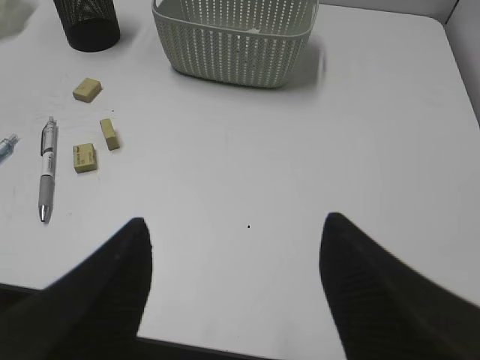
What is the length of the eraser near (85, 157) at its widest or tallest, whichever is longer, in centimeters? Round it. approximately 3 centimeters
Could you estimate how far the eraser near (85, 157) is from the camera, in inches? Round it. approximately 16 inches
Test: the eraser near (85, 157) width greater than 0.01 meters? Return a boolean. true
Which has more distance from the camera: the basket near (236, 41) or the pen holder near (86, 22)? the pen holder
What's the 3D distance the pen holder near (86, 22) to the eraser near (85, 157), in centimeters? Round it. approximately 22 centimeters
